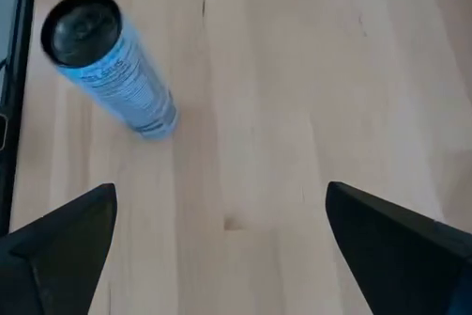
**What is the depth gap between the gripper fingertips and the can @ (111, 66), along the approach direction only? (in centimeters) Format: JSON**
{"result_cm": 9.4}

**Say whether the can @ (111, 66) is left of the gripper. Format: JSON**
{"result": true}

